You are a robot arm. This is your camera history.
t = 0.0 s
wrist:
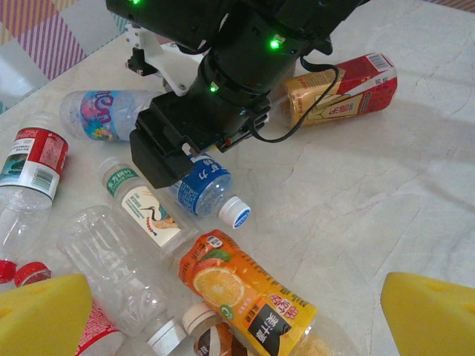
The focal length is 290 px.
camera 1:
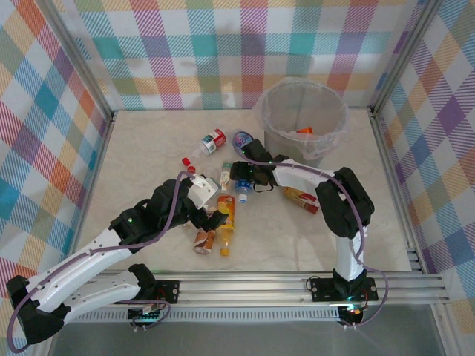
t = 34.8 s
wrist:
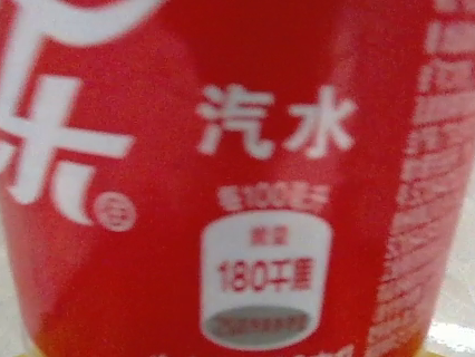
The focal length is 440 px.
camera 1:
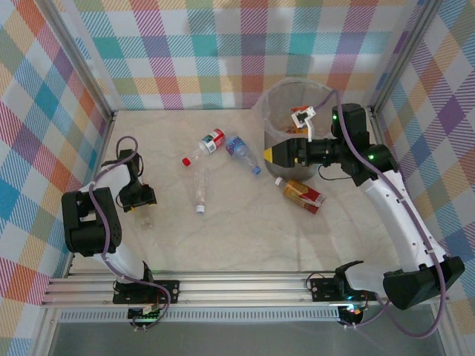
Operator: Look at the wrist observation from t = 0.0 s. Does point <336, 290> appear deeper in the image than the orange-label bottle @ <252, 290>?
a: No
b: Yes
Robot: b
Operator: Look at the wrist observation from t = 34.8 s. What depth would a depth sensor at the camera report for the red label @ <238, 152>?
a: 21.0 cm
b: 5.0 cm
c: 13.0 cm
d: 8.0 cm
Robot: b
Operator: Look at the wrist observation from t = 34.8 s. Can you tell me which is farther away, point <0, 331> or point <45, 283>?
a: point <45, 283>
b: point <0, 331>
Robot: b
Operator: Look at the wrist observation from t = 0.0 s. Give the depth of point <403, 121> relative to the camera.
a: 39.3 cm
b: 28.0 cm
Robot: a
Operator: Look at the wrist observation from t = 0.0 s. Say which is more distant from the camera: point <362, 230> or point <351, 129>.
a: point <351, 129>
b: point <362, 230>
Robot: a
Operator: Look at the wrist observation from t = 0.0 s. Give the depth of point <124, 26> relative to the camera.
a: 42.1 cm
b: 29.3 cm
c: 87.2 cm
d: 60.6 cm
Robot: d
